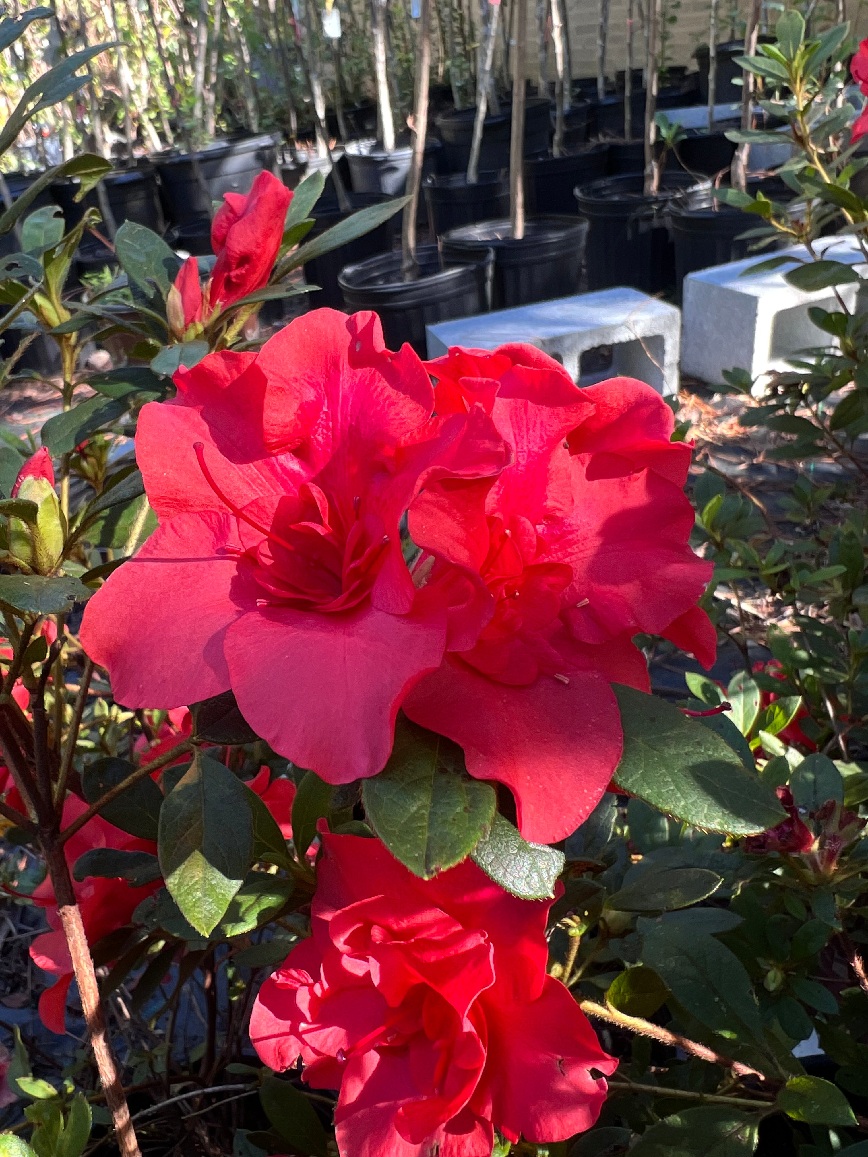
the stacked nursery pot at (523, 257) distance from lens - 274 cm
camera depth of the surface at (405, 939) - 83 cm
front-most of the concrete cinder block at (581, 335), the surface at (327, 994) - the surface at (327, 994)
